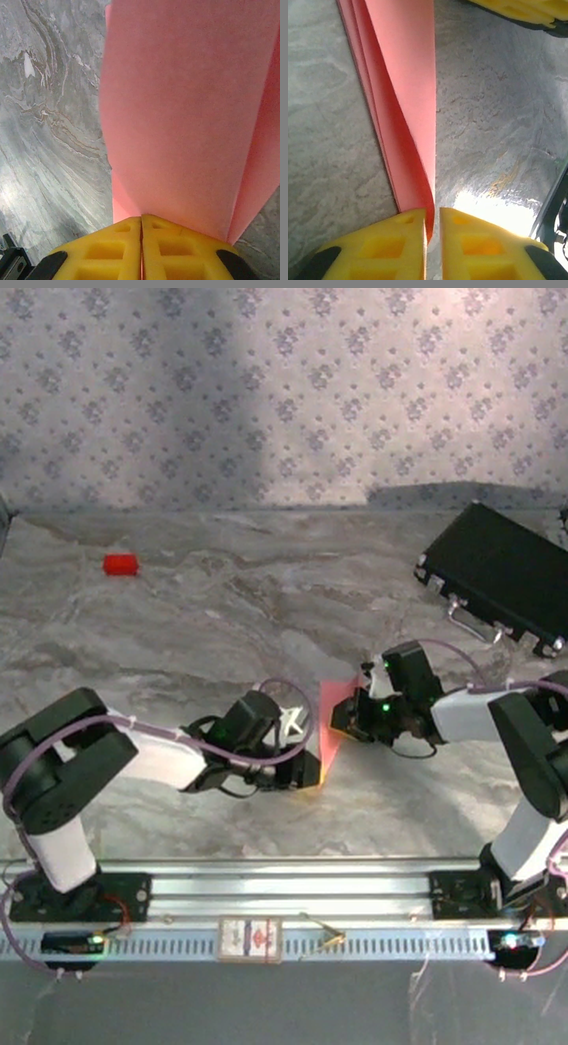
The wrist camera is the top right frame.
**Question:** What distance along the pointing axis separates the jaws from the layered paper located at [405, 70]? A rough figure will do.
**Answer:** 15 millimetres

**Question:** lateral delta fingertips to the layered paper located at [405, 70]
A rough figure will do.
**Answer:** left: 9 millimetres

